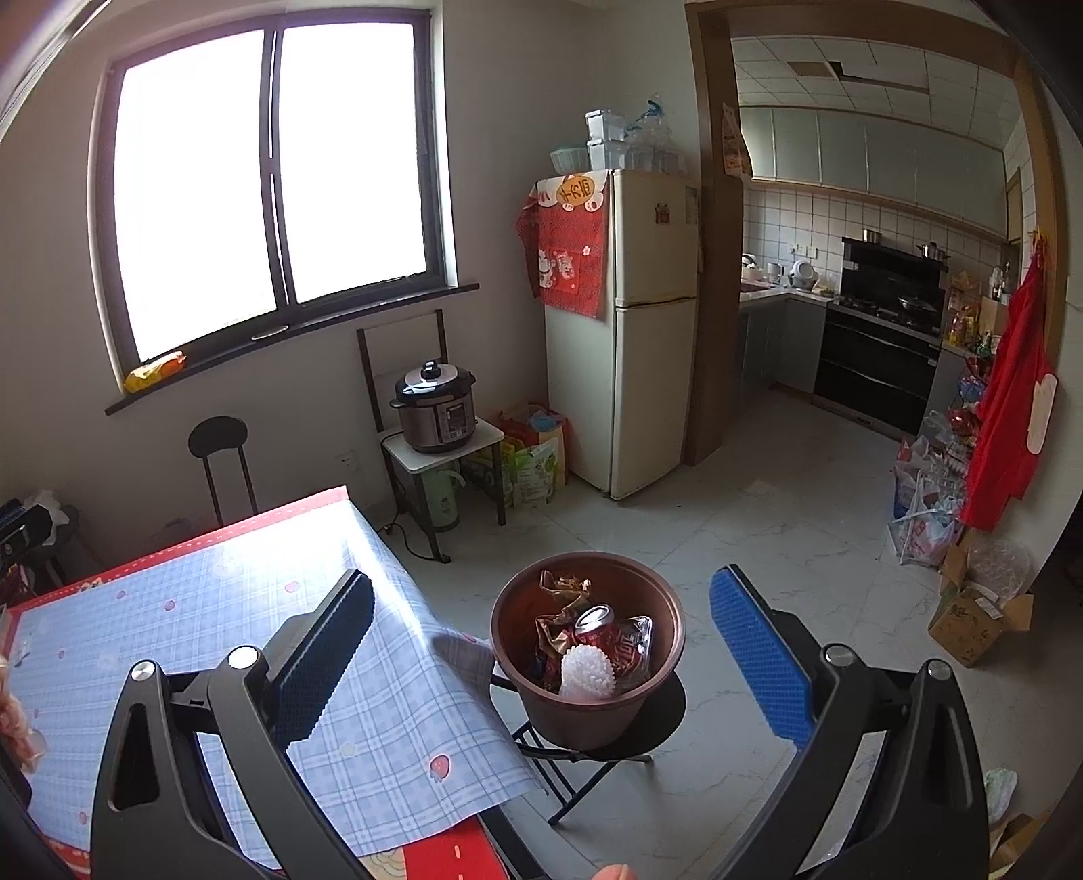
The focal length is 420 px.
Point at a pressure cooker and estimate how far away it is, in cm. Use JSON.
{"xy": [437, 407], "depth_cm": 133.7}
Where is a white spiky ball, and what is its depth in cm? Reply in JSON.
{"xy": [586, 671], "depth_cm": 42.8}
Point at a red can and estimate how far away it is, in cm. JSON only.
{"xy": [610, 633], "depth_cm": 51.3}
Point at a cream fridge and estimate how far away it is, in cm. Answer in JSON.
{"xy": [623, 325], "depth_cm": 142.1}
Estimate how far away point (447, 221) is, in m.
1.499
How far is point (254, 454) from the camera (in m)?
1.313
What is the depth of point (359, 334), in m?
1.428
